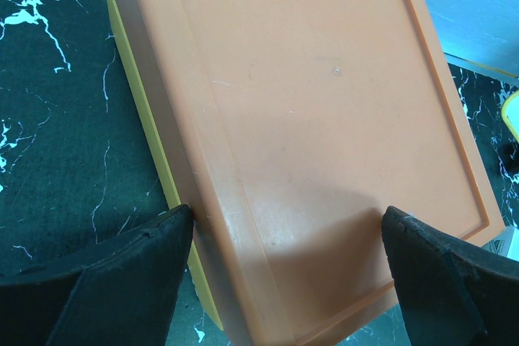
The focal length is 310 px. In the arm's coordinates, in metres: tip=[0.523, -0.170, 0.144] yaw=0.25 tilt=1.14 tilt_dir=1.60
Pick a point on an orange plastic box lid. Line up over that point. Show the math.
Orange plastic box lid: at (302, 109)
Going straight down, the gripper lands at: (286, 213)
Gap right in the image ≈ -0.002 m
Gap up in the image ≈ 0.045 m
Image right, in the arm's axes = (cos(yaw), sin(yaw)) = (cos(0.25), sin(0.25)) = (0.969, 0.247)
Image up, in the arm's axes = (-sin(yaw), cos(yaw)) = (-0.247, 0.969)
Move = gap right · image right + gap up · image up = -0.002 · (0.969, 0.247) + 0.045 · (-0.247, 0.969) = (-0.013, 0.043) m
Target = tip + move = (0.523, -0.170) + (-0.013, 0.043) = (0.510, -0.127) m
Distance to move = √((-0.013)² + 0.043²) = 0.045 m
Lined up before the move (within 0.02 m)? 0.045 ≥ 0.02, so no
